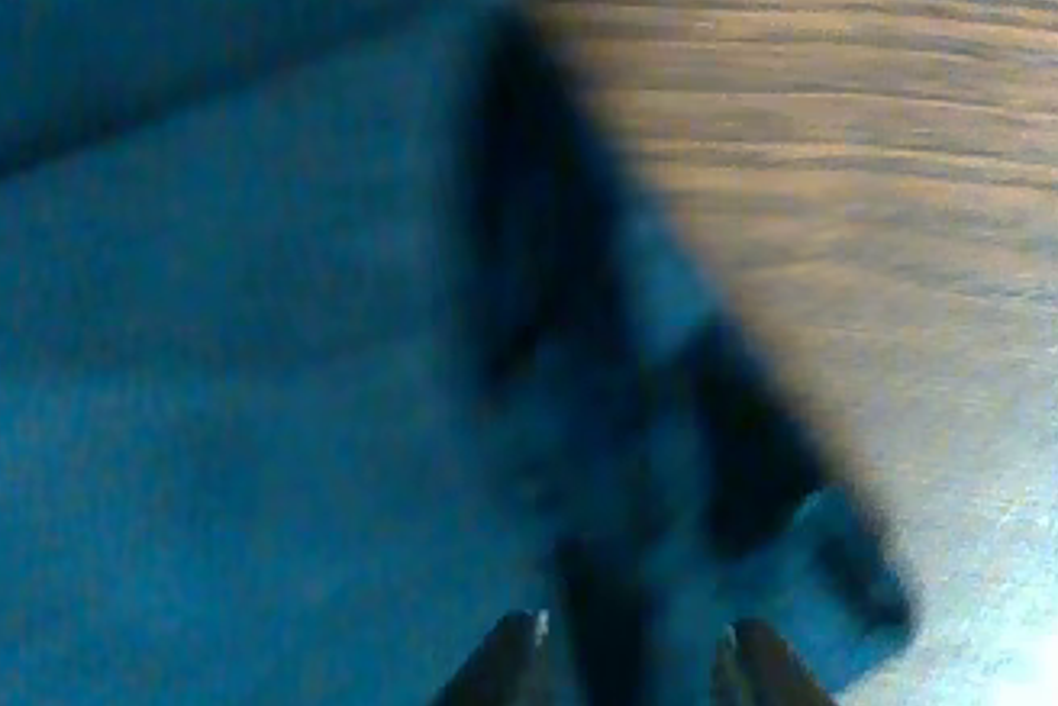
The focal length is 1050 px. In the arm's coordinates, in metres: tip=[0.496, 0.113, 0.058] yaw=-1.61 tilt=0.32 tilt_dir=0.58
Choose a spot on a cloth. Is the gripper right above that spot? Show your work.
Cloth: at (98, 427)
Spot straight below the gripper: (709, 452)
Offset right in the picture ≈ -0.096 m
Offset up in the picture ≈ -0.001 m
Picture right, in the arm's axes = (cos(yaw), sin(yaw)) = (cos(-1.61), sin(-1.61)) = (-0.039, -0.999)
Picture up, in the arm's axes = (-sin(yaw), cos(yaw)) = (0.999, -0.039)
Move = offset right × picture right + offset up × picture up = -0.096 × (-0.039, -0.999) + (-0.001) × (0.999, -0.039) = (0.003, 0.096) m
Goal = tip + move = (0.496, 0.113) + (0.003, 0.096) = (0.499, 0.209) m
Length of the move = √(0.003² + 0.096²) = 0.096 m
Lined up (within 0.02 m)? 0.096 ≥ 0.02, so no
